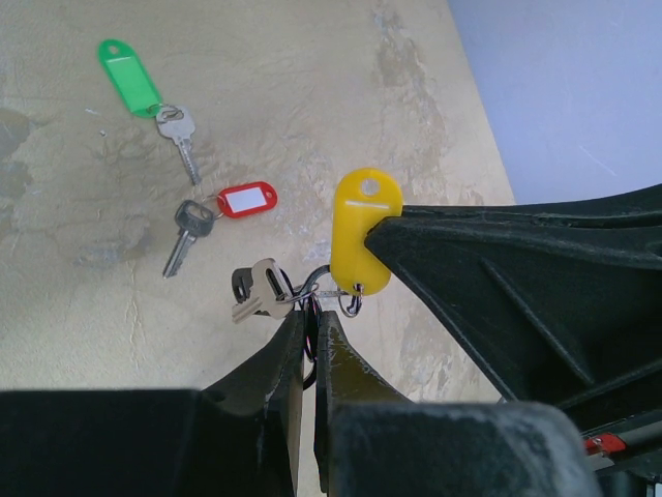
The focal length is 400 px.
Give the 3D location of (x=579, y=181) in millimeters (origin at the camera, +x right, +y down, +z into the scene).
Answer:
(321, -93, 526)

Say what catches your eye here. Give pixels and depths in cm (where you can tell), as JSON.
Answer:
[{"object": "yellow tag", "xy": [360, 240], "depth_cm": 13.5}, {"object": "thin wire keyring", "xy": [311, 283]}, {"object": "silver key", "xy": [264, 290], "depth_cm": 15.6}]

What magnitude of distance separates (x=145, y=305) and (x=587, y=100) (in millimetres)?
526

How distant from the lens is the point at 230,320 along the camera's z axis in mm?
273

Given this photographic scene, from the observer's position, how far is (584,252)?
0.350 feet

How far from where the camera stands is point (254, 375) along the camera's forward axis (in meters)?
0.084

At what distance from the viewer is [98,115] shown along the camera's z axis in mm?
232

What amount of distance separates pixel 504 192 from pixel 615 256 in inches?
18.87

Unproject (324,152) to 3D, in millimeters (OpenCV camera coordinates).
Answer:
(-10, -84, 343)

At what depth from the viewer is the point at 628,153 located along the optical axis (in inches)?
18.81

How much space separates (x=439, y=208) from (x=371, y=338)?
24.4 centimetres

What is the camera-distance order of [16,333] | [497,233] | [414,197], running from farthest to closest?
1. [414,197]
2. [16,333]
3. [497,233]

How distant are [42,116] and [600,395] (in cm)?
27.9

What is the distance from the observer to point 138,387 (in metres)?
0.232

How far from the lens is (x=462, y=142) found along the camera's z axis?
0.490 meters

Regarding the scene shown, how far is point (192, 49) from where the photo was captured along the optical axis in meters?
0.274

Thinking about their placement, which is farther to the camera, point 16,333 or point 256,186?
point 256,186

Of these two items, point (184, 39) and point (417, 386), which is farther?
point (417, 386)
